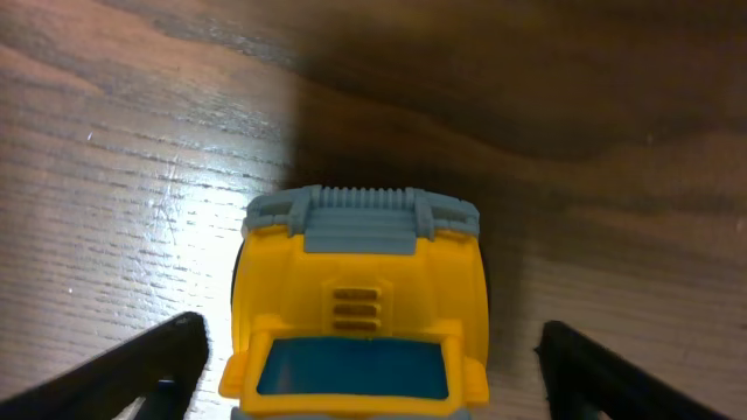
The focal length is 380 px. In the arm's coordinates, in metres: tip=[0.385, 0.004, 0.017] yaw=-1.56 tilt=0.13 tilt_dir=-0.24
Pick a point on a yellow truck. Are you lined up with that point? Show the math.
Yellow truck: at (358, 289)
Spot straight below the gripper: (367, 288)
Offset right in the image ≈ -0.003 m
Offset up in the image ≈ 0.024 m
Image right, in the arm's axes = (cos(yaw), sin(yaw)) = (cos(-1.56), sin(-1.56)) = (0.011, -1.000)
Image up, in the arm's axes = (-sin(yaw), cos(yaw)) = (1.000, 0.011)
Move = offset right × image right + offset up × image up = -0.003 × (0.011, -1.000) + 0.024 × (1.000, 0.011) = (0.024, 0.003) m
Goal = tip + move = (0.385, 0.004) + (0.024, 0.003) = (0.409, 0.007) m
Length of the move = √(0.024² + 0.003²) = 0.024 m
Lined up (within 0.02 m)? 0.024 ≥ 0.02, so no
